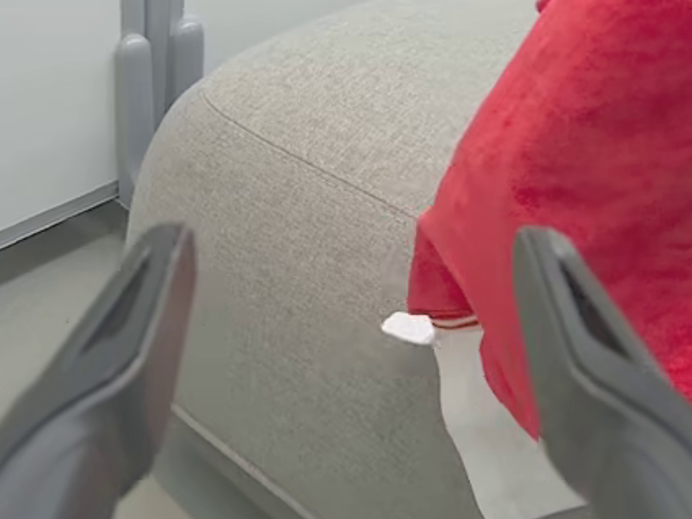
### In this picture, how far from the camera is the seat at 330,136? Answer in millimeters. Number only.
440

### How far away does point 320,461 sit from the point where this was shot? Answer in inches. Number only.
18.3

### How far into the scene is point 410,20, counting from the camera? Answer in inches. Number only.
21.6

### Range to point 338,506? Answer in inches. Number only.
18.6

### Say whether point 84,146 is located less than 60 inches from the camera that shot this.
yes

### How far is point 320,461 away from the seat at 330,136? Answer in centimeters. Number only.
18.7

